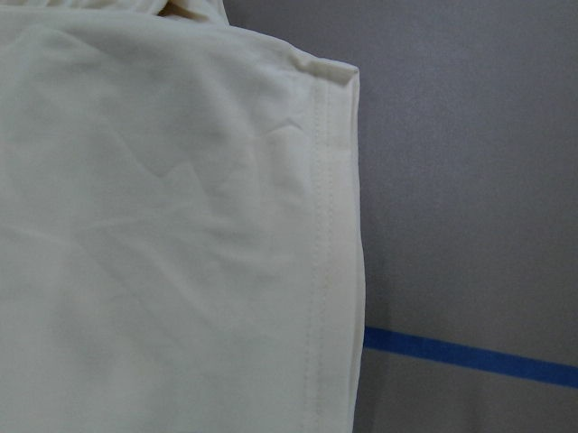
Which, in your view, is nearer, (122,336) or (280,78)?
(122,336)

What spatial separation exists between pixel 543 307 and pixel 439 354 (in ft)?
0.190

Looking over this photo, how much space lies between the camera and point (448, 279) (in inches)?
8.13

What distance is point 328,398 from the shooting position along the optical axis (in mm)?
181

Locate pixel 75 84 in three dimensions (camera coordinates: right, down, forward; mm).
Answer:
(-107, -66, 209)

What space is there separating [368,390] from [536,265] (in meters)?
0.104

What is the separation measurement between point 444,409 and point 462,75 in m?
0.175

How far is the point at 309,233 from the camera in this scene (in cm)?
19.6

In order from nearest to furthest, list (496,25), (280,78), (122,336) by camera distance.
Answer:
1. (122,336)
2. (280,78)
3. (496,25)

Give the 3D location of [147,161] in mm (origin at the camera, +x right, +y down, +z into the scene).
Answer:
(-69, -26, 201)

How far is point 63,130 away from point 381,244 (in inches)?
6.54

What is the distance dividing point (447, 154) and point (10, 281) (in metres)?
0.221

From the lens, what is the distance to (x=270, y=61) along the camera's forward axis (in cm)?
20.9

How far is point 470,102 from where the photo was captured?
0.229 m

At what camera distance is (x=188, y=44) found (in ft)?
0.664

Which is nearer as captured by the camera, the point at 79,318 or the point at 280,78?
the point at 79,318

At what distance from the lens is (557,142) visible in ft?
0.742

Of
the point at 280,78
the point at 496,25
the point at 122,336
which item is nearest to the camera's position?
the point at 122,336

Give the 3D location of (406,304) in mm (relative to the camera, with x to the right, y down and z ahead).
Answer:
(57, 43, 203)

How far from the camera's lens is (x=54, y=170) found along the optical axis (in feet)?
0.650

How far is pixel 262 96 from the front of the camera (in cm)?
20.6

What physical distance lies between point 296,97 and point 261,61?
25mm

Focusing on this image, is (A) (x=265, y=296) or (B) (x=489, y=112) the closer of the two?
(A) (x=265, y=296)
